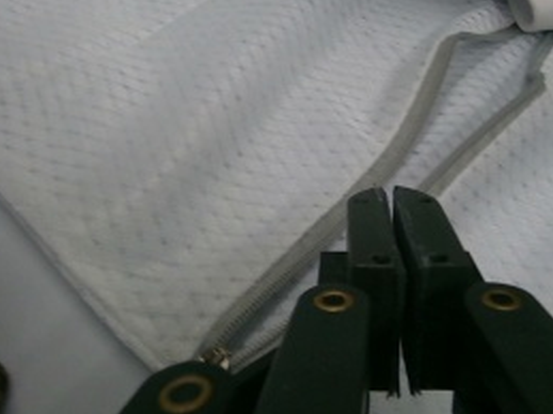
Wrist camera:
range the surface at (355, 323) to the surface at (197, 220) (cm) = 8.6
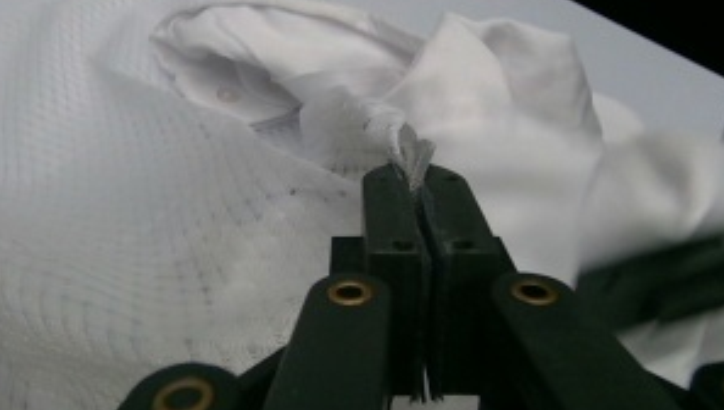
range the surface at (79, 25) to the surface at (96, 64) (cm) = 3.8
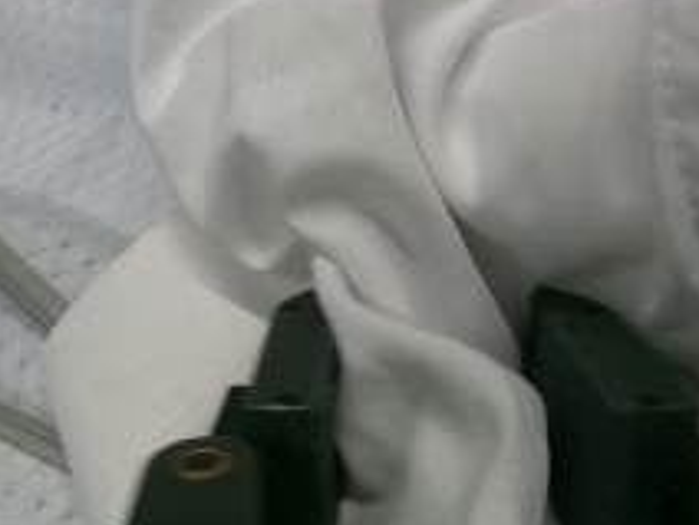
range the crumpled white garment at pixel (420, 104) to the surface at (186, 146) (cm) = 3.6
